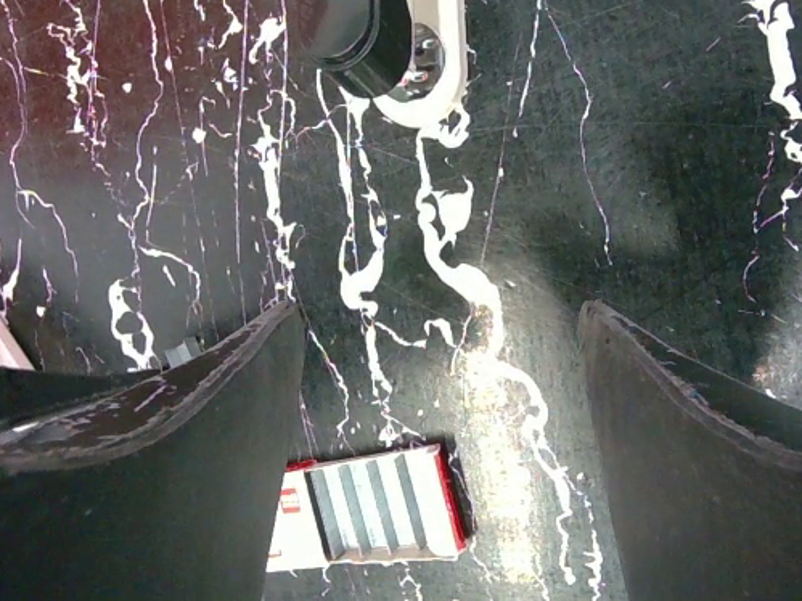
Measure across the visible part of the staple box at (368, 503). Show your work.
Actual span ≈ 4.3 cm
Edges: (365, 455), (373, 563)
Apparent span = √((373 − 365)² + (563 − 455)²) = 108 px
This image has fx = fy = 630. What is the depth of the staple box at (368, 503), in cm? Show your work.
Distance = focal length × actual span / apparent span = 630 × 4.3 / 108 = 25.1 cm
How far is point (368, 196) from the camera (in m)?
0.24
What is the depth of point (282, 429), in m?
0.13
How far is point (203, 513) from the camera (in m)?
0.09
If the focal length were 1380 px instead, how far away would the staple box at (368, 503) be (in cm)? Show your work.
Distance = focal length × actual span / apparent span = 1380 × 4.3 / 108 = 54.9 cm
